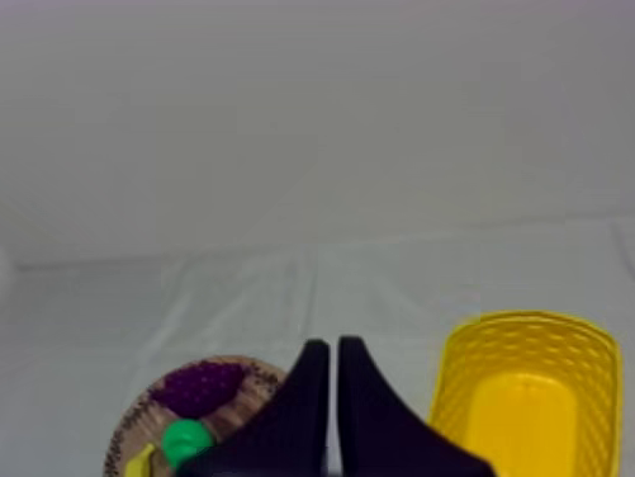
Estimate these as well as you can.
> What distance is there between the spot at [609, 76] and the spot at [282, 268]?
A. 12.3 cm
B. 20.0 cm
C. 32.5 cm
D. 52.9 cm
D.
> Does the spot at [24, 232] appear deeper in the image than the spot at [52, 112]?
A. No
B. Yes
B.
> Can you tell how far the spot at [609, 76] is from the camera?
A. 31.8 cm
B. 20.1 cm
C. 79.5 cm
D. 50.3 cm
D.
